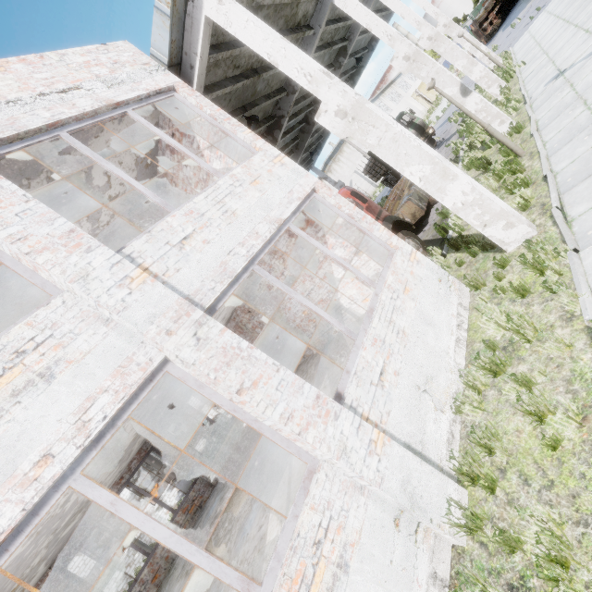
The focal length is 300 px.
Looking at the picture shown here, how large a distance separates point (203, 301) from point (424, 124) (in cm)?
2330

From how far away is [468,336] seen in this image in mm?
5664

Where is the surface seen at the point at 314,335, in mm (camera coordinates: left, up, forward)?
(-628, -1302, 9805)

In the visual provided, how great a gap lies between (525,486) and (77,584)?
12.6 m

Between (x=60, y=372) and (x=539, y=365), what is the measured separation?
555cm

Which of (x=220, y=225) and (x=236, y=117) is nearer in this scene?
(x=220, y=225)

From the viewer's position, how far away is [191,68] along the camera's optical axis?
21.1 ft

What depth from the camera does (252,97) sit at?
10.7 metres

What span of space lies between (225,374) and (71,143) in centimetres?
426

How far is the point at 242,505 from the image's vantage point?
23.9ft

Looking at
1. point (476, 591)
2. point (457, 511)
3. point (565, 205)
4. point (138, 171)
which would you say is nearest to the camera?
point (476, 591)

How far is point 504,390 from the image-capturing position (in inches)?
167

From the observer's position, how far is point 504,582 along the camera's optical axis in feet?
9.58

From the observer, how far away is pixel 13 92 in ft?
14.2

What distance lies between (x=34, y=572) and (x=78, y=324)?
26.1ft

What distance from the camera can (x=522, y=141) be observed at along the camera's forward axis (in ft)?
29.6

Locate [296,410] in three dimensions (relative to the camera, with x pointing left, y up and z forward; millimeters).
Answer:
(-5, -1327, 3439)

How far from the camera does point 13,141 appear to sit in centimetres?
405

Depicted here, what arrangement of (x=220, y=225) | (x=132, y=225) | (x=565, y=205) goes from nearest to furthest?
(x=220, y=225) < (x=565, y=205) < (x=132, y=225)

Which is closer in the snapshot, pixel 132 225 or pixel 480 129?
pixel 132 225

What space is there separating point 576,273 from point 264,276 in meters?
4.49

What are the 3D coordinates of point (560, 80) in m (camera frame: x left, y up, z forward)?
(-8.27, 6.73, 9.27)

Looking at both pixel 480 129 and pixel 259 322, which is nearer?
pixel 259 322
